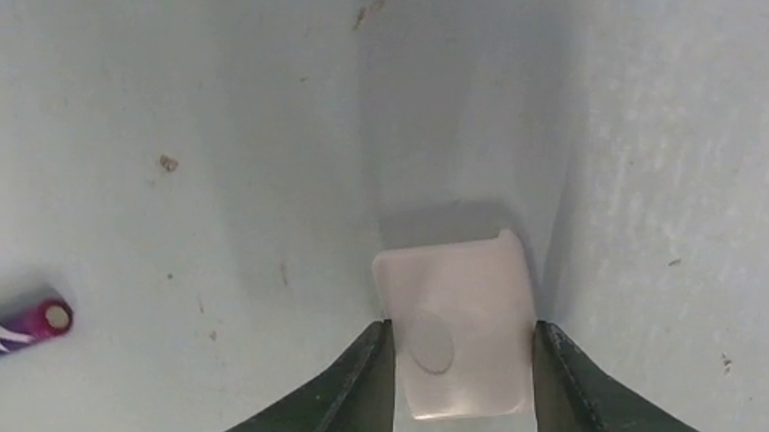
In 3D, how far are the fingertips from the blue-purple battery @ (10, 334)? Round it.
5 inches
